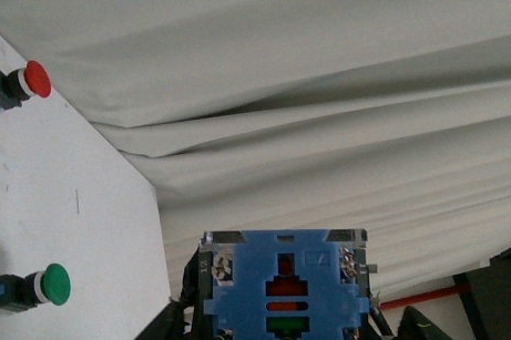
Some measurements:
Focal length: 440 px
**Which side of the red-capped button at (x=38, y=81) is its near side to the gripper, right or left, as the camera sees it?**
Right.

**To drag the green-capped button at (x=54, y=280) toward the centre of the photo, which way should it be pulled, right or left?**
Right.

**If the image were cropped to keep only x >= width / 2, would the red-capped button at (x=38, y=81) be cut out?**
Yes.

